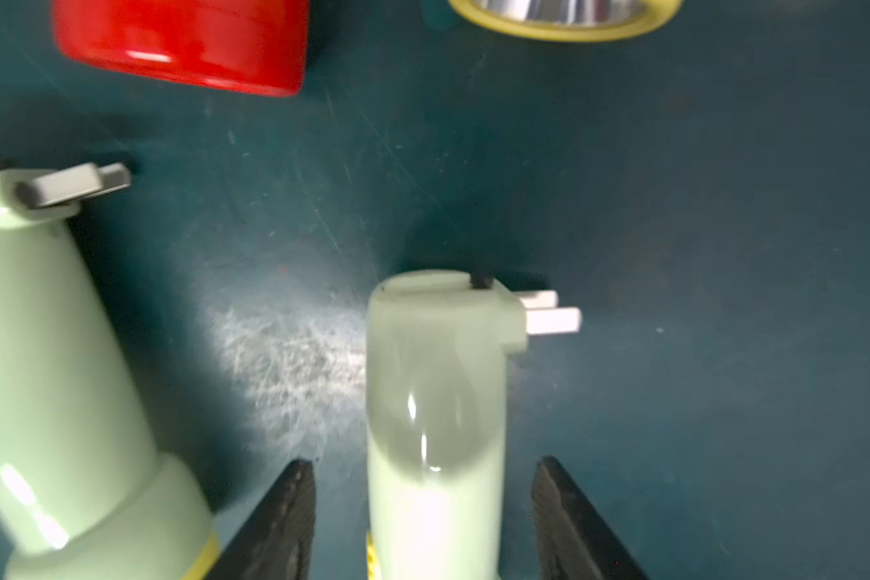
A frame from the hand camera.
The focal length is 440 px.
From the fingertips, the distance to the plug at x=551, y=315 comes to 55 mm.
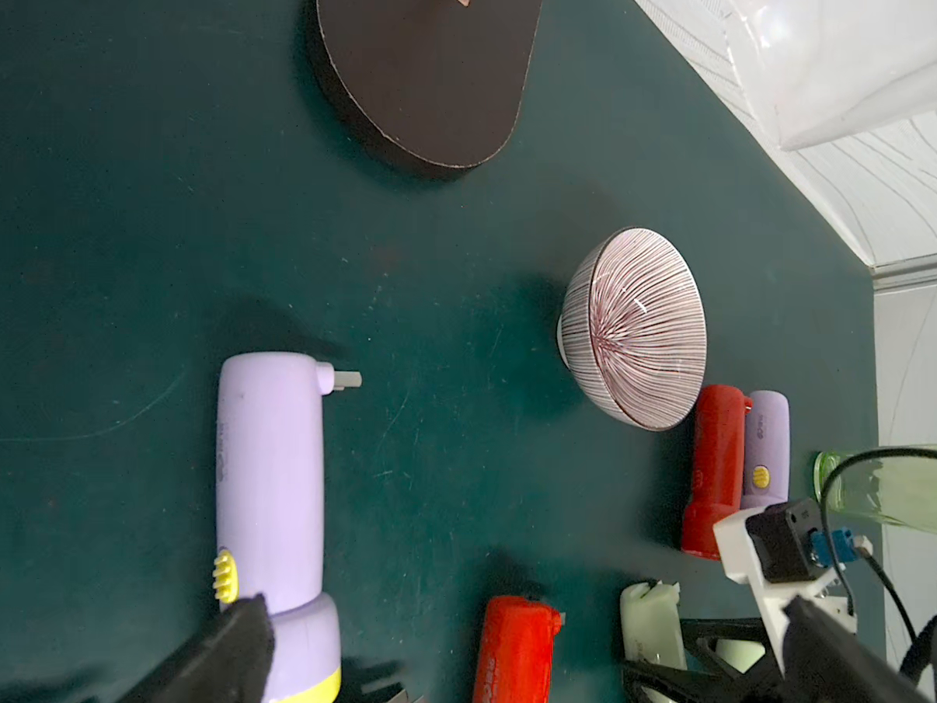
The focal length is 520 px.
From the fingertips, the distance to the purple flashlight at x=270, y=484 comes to 130 mm.
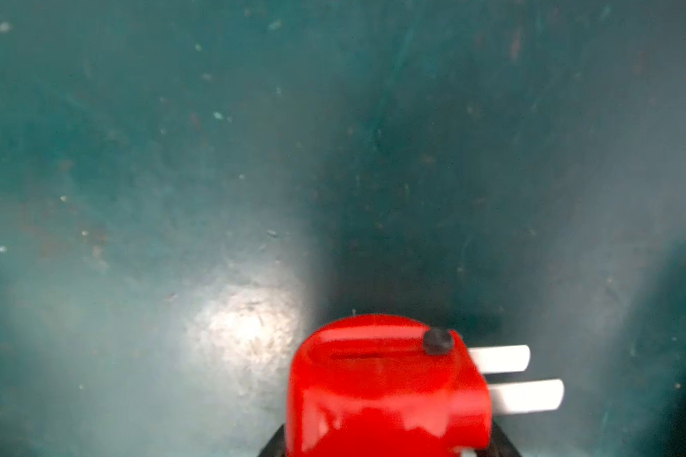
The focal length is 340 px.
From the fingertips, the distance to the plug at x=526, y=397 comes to 40 mm.
